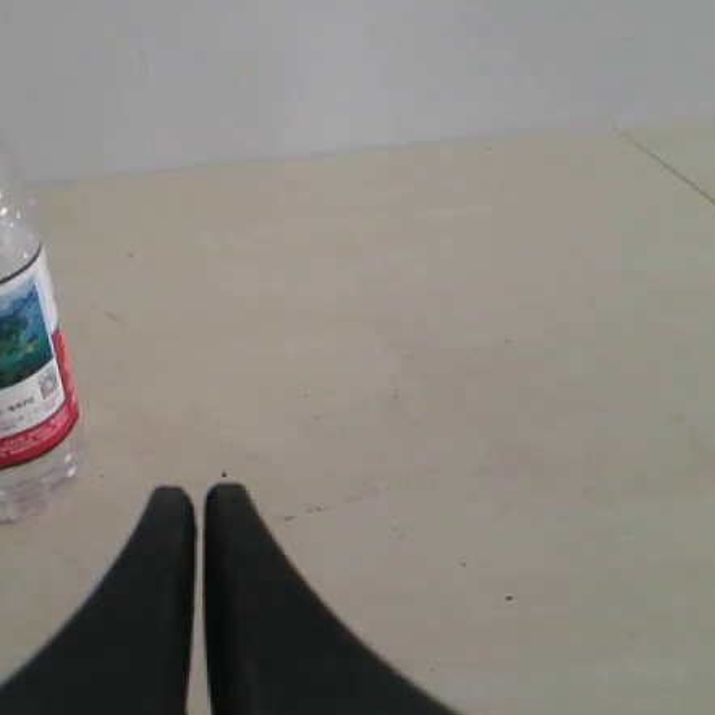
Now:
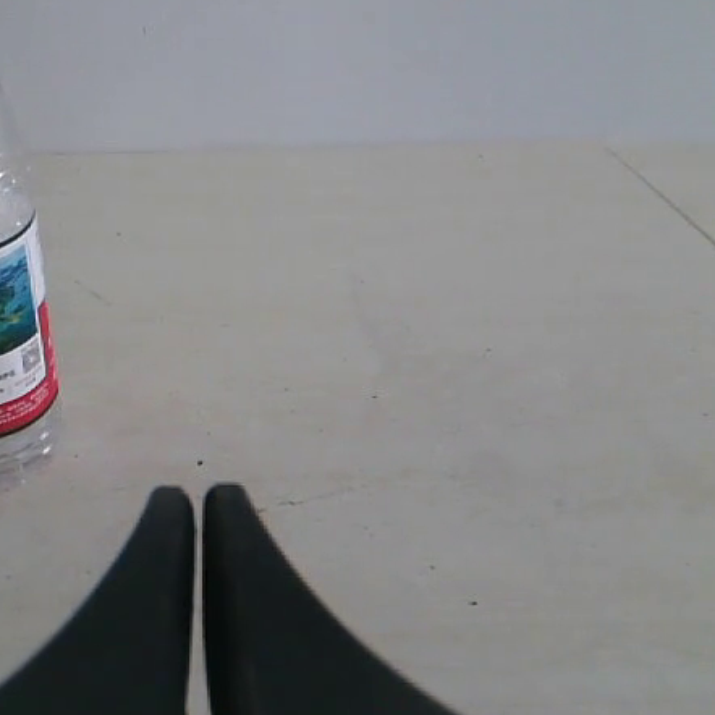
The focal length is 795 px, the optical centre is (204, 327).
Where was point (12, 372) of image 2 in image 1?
[30, 399]
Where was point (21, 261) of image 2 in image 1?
[31, 291]
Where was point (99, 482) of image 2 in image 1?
[123, 502]
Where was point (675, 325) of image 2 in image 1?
[691, 305]
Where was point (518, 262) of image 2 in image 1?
[528, 253]
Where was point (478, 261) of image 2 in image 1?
[487, 255]
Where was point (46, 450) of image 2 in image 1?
[70, 473]
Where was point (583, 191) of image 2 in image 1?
[590, 177]
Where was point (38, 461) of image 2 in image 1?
[63, 484]
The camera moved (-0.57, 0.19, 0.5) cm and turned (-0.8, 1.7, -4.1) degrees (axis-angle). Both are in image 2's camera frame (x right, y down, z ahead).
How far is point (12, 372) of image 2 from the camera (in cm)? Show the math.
In image 1: (30, 399)
Lens distortion: small
Without the rotation = (30, 399) rotated by (0.8, -1.7, 4.1) degrees = (1, 375)
Shift in x = 1 − 12 = -11 px
Pixels from centre = 1 − 204 = -203 px
Depth = (focal length × move right − pixels from centre × move ahead) ÷ shift = (795 × (-0.57) − (-203) × 0.5) ÷ (-11) = (-453.15 − (-101.5)) ÷ (-11) = -351.65 ÷ (-11) = 32.0 cm
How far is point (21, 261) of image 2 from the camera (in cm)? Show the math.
In image 1: (31, 291)
Lens distortion: small
Without the rotation = (31, 291) rotated by (0.8, -1.7, 4.1) degrees = (9, 266)
Shift in x = 9 − 21 = -12 px
Pixels from centre = 9 − 204 = -195 px
Depth = (focal length × move right − pixels from centre × move ahead) ÷ shift = (795 × (-0.57) − (-195) × 0.5) ÷ (-12) = (-453.15 − (-97.5)) ÷ (-12) = -355.65 ÷ (-12) = 29.6 cm
